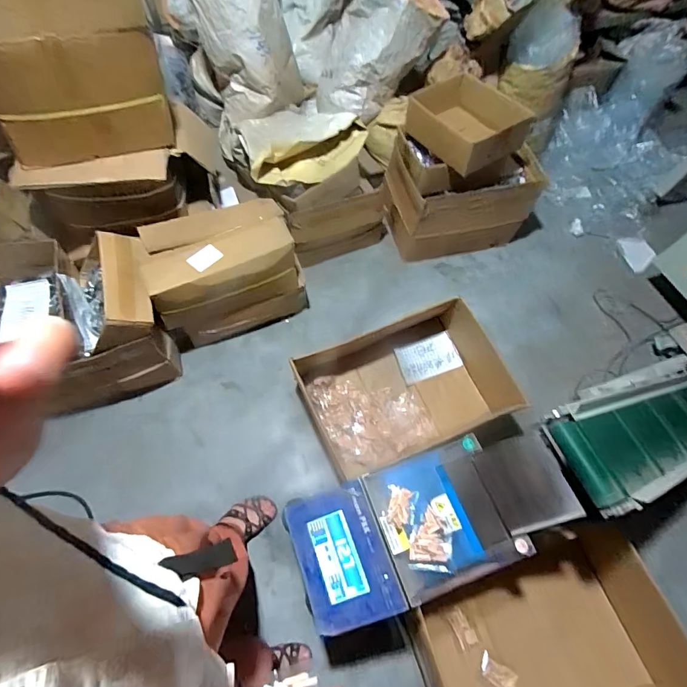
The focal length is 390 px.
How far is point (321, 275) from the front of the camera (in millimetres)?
1552

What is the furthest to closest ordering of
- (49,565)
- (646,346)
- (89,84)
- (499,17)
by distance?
(646,346), (499,17), (89,84), (49,565)

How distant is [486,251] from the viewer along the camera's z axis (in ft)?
5.494

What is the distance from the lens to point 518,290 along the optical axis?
163.0 centimetres

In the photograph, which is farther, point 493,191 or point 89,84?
point 493,191

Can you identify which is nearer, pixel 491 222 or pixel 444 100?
pixel 444 100

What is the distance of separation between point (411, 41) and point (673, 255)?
1127mm

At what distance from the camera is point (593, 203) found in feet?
5.546

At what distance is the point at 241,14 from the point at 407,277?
3.473 ft

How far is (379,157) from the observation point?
5.307ft

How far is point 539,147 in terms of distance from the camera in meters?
1.720

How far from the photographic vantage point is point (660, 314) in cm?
149.8

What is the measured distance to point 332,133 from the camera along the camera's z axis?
4.278 ft

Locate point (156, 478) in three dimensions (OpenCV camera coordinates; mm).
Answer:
(-585, 411, 1206)

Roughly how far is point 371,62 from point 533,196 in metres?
0.736

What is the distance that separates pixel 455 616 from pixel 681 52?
2.225m

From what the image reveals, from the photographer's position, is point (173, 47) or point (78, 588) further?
point (173, 47)

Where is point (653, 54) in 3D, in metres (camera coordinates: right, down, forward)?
(1.252, -1.190, 1.638)

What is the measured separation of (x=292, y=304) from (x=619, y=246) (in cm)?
131.7

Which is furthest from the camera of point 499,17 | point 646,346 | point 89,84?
point 646,346

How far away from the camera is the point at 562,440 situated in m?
0.846

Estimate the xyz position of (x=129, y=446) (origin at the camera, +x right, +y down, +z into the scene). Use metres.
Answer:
(-0.692, 0.326, 1.232)

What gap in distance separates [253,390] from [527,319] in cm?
106.9
